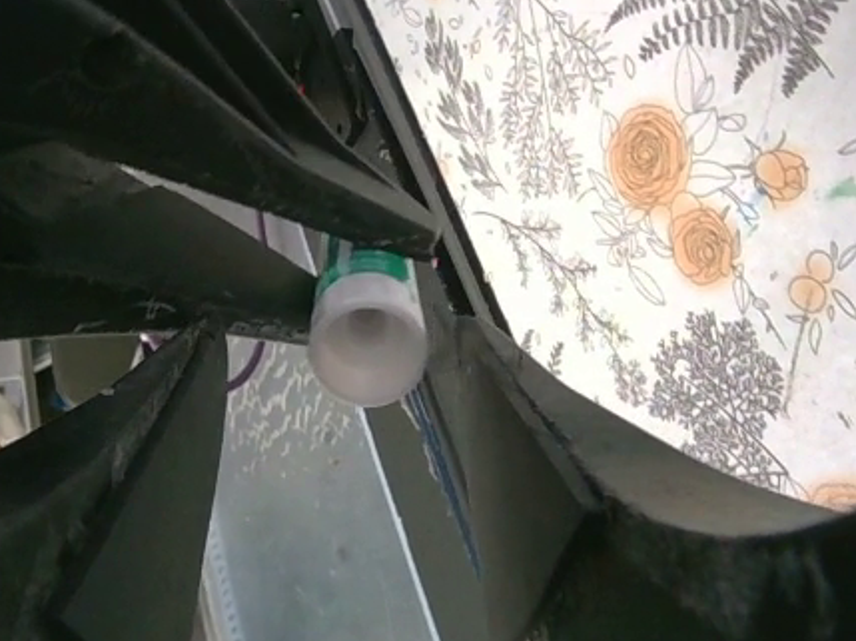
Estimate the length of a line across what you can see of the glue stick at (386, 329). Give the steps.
Real span ~ 1.8 cm
Edges: (314, 315), (425, 337)
Span in pixels = sqrt((425 - 314)**2 + (337 - 315)**2) = 113 px
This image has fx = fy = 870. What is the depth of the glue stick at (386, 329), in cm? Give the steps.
Distance = focal length * real span / span in pixels = 870 * 1.8 / 113 = 13.9 cm
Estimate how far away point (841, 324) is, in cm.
26.0
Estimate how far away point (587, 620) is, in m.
0.066
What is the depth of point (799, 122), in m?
0.270
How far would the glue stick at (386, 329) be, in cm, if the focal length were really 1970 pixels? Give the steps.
Distance = focal length * real span / span in pixels = 1970 * 1.8 / 113 = 31.4 cm
